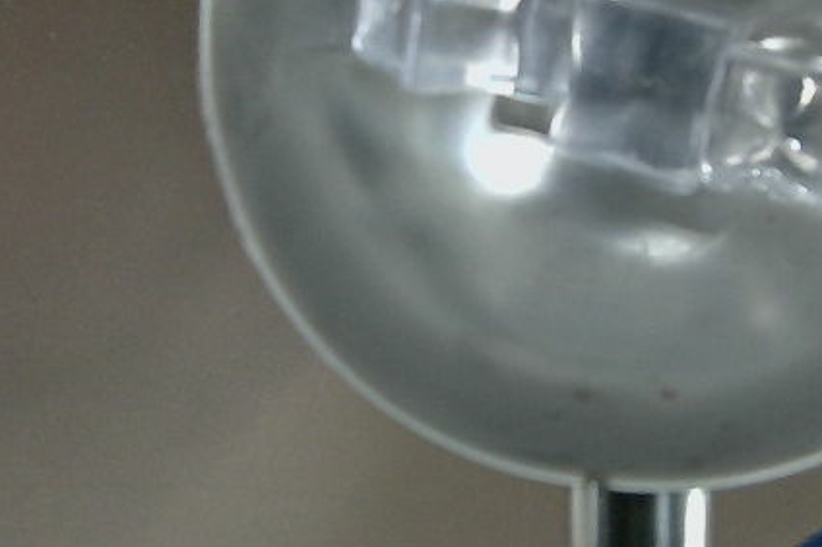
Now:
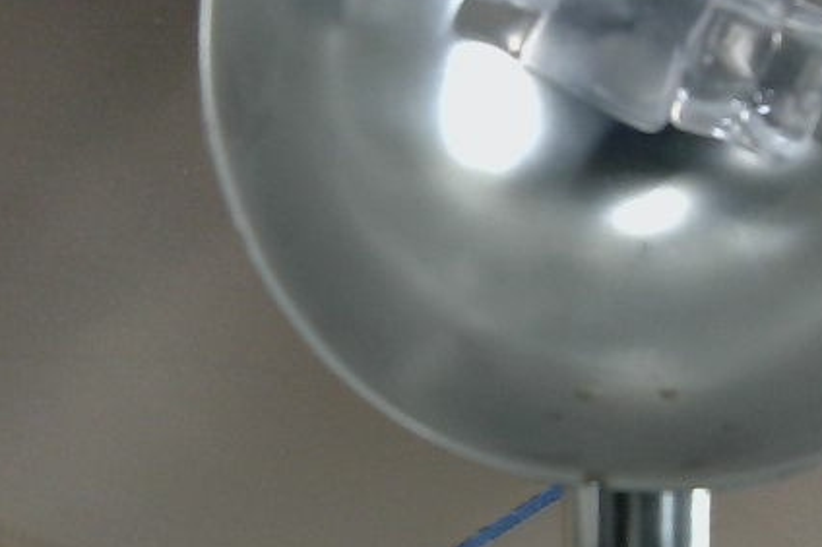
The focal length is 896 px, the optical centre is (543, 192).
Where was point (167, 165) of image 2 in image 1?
[253, 286]
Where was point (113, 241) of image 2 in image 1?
[199, 367]
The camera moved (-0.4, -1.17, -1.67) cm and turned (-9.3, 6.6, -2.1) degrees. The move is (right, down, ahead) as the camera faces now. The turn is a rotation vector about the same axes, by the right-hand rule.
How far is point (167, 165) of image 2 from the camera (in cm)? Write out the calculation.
Match in image 1: (253, 286)
Lens distortion: small
Without the rotation = (253, 286) rotated by (9.3, -6.6, 2.1) degrees = (134, 128)
Parallax in y = 128 − 165 = -37 px
Pixels from centre = 128 − 192 = -64 px
Depth = (focal length × move down − pixels from centre × move ahead) ÷ parallax = (896 × (-1.17) − (-64) × (-1.67)) ÷ (-37) = (-1048.32 − 106.88) ÷ (-37) = -1155.2 ÷ (-37) = 31.2 cm
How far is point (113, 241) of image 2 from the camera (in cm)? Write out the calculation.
Match in image 1: (199, 367)
Lens distortion: small
Without the rotation = (199, 367) rotated by (9.3, -6.6, 2.1) degrees = (78, 210)
Parallax in x = 78 − 113 = -35 px
Pixels from centre = 78 − 543 = -465 px
Depth = (focal length × move right − pixels from centre × move ahead) ÷ parallax = (896 × (-0.4) − (-465) × (-1.67)) ÷ (-35) = (-358.4 − 776.55) ÷ (-35) = -1134.95 ÷ (-35) = 32.4 cm
